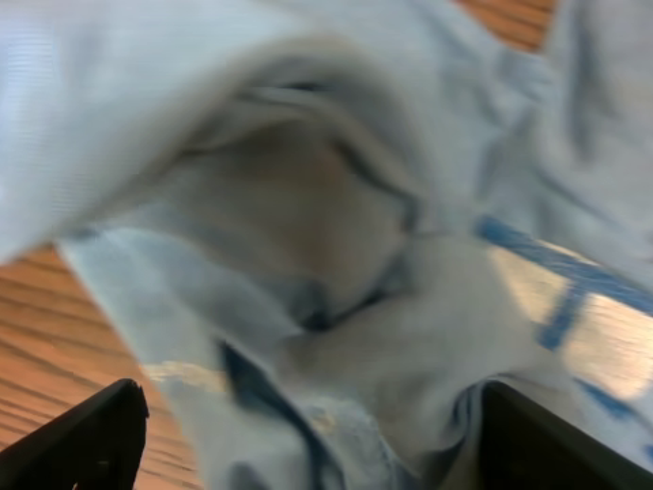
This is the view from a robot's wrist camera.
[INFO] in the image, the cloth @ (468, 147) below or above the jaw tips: above
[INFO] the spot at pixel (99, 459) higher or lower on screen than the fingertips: lower
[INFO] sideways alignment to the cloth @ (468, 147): right: 4.9 cm
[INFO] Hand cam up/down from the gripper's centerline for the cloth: up
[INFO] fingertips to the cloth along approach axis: 6.6 cm
